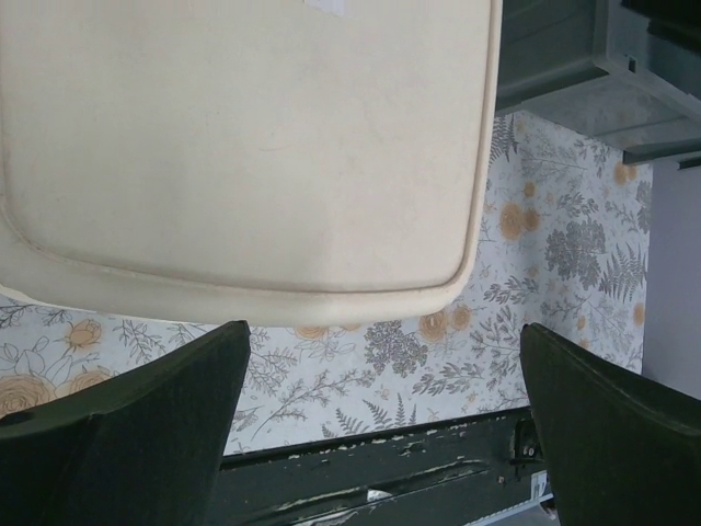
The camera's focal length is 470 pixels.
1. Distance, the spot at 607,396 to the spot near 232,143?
Approximately 161 mm.
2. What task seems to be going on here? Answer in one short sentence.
It isn't clear from this one photo, but I may be about to work with the cream, rounded-corner item in front of me.
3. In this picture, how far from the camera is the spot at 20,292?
Approximately 163 mm.
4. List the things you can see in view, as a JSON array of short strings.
["cream panel or tray with a raised rim and rounded corners", "white surface with a grey and orange floral pattern", "dark scuffed bar with chipped paint", "grey plastic-looking object", "two dark gripper fingers"]
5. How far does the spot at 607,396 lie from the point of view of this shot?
I'd estimate 85 mm.
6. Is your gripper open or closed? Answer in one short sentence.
My gripper is open, with a wide gap between its two fingers.
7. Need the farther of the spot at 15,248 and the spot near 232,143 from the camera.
The spot near 232,143 is the more distant one.
